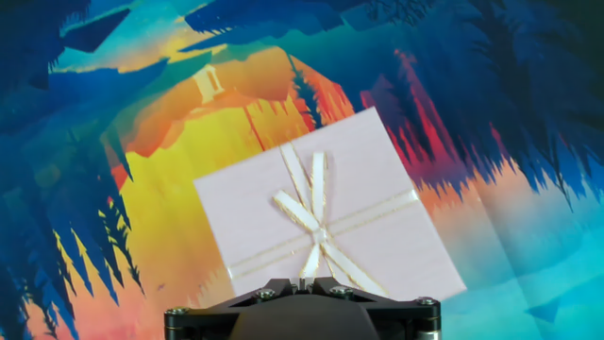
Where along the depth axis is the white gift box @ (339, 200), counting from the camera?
12.2 inches
